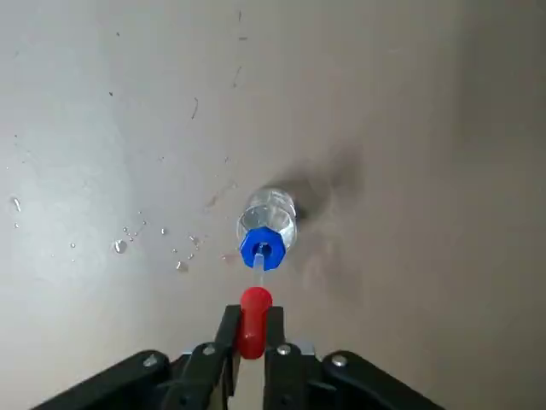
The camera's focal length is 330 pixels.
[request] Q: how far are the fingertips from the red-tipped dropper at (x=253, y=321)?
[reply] My estimate: 16 mm.
